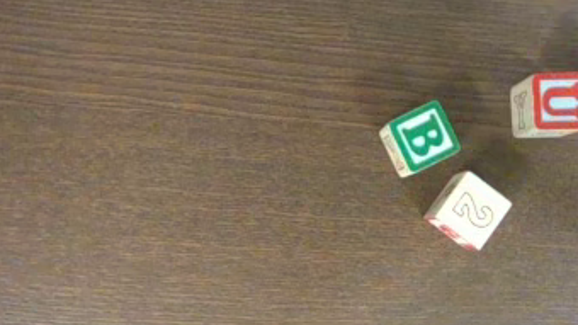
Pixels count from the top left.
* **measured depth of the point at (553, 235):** 31.1 centimeters
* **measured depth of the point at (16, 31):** 33.1 centimeters
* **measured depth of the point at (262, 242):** 31.4 centimeters
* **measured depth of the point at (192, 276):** 31.3 centimeters
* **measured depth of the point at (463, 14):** 32.7 centimeters
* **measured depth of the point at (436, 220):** 29.0 centimeters
